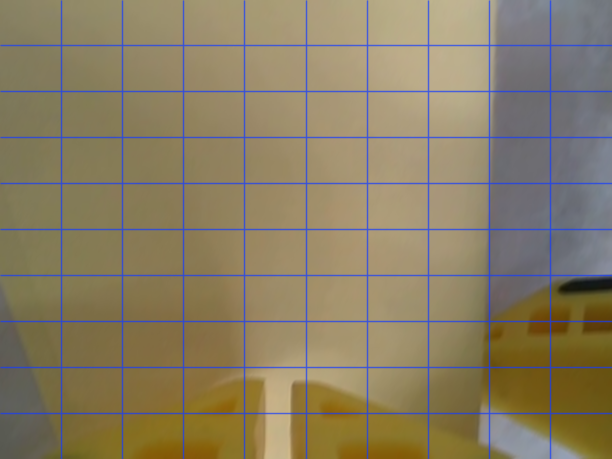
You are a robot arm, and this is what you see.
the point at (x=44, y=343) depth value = 78 millimeters
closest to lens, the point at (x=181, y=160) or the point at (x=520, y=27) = the point at (x=181, y=160)
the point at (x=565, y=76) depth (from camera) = 163 millimeters
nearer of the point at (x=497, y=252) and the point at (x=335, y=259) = the point at (x=335, y=259)
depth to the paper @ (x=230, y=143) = 93 millimeters
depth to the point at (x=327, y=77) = 103 millimeters
